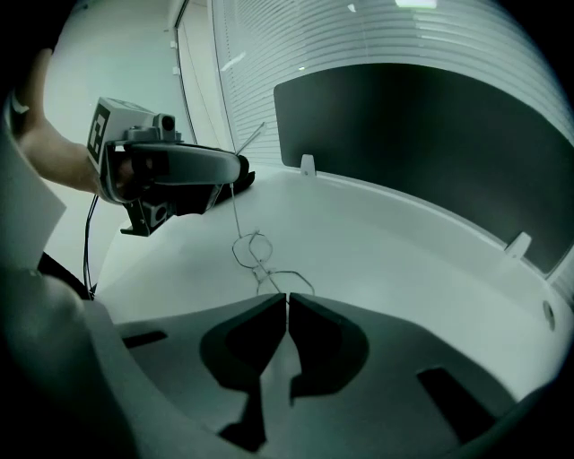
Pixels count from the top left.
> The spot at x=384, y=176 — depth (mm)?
220
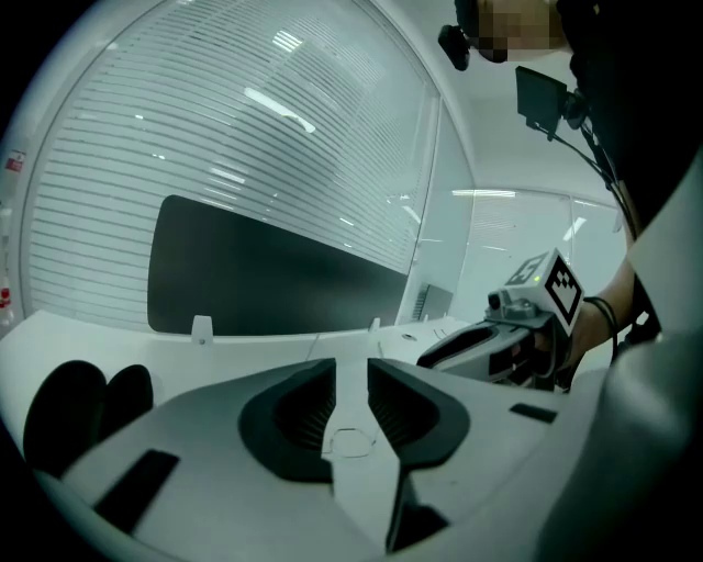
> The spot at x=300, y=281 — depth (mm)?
354
